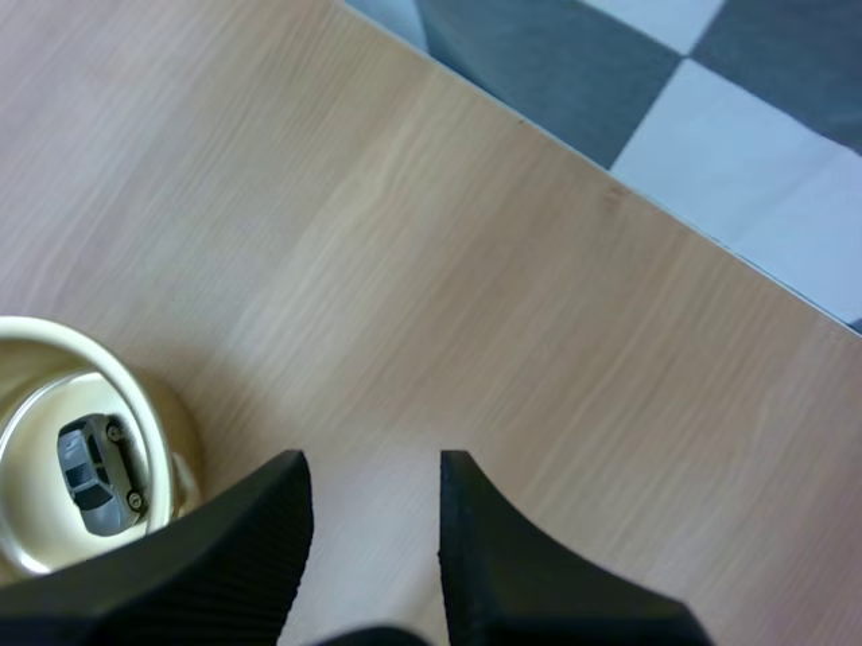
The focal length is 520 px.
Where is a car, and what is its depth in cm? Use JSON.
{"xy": [103, 485], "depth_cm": 26.7}
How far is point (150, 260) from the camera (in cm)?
31.1
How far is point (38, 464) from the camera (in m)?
0.296
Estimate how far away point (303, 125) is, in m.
0.314
